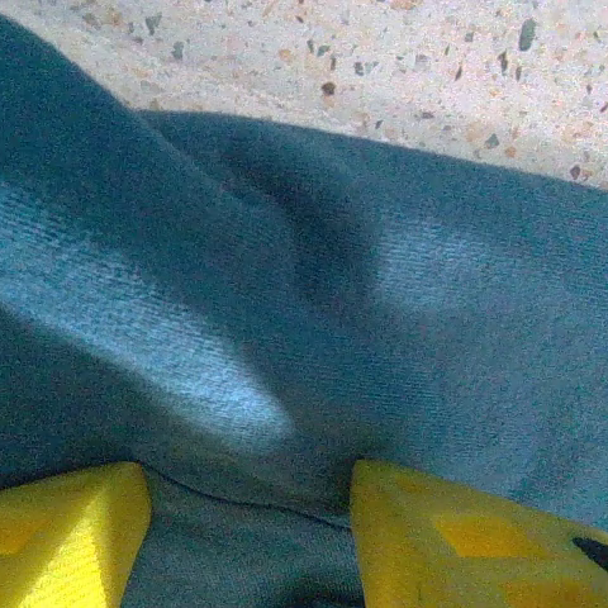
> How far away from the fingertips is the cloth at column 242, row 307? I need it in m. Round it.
0.03 meters
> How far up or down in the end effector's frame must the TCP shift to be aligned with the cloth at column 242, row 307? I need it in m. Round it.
up: 0.03 meters
